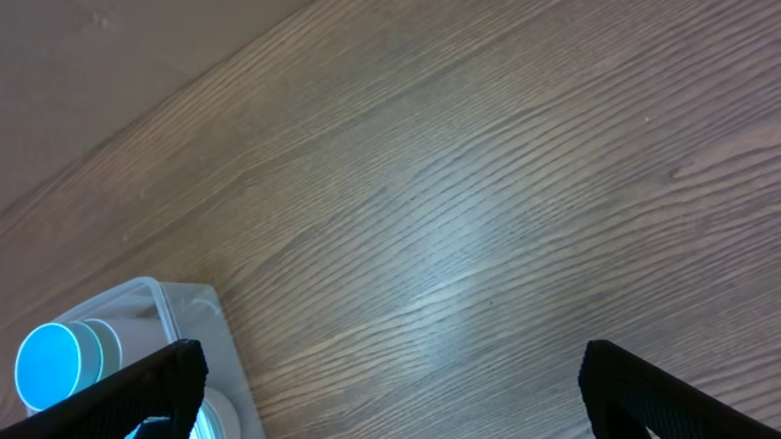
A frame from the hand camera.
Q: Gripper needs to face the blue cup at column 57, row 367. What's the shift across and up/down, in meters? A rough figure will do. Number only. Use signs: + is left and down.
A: [+0.30, +0.20]
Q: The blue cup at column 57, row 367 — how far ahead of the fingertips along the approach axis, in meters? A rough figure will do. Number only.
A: 0.20
